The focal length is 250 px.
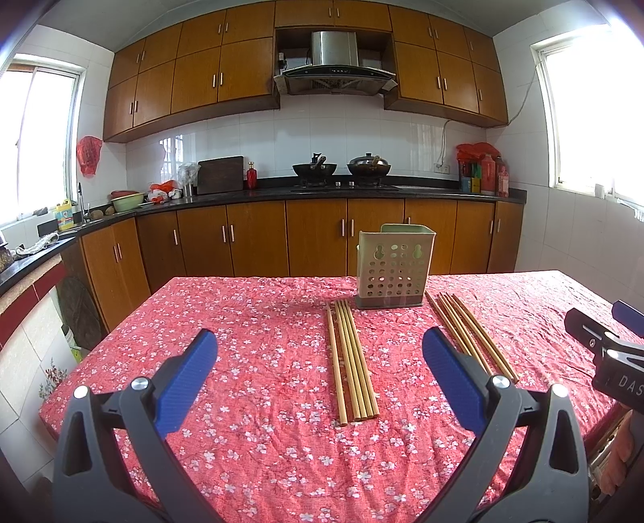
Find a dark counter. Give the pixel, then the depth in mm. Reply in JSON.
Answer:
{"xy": [362, 189], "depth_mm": 1548}

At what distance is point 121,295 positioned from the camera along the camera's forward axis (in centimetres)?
124.3

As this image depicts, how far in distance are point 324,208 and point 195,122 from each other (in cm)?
146.9

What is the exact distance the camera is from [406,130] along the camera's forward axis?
72.79 inches

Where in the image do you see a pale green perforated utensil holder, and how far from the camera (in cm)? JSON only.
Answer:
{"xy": [395, 266], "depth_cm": 40.9}

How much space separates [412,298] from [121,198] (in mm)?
2263

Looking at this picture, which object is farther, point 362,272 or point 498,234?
point 498,234

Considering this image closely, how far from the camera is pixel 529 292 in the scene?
44.8 centimetres

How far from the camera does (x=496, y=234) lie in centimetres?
158.7

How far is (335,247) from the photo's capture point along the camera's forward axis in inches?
61.97

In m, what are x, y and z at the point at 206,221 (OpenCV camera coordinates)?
(-0.741, -0.269, 1.463)

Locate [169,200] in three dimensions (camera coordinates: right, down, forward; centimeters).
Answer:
(-128.5, -52.4, 177.2)

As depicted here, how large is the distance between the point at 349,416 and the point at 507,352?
26.2 cm

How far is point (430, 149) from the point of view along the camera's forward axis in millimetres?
1902

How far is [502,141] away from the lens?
1.638 m

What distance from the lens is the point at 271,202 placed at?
1456 millimetres

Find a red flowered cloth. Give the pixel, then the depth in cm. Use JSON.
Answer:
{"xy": [258, 354], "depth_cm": 32.2}

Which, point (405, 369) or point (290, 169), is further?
point (290, 169)

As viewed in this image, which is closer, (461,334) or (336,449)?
(336,449)

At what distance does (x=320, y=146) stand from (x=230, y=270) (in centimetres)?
120.9
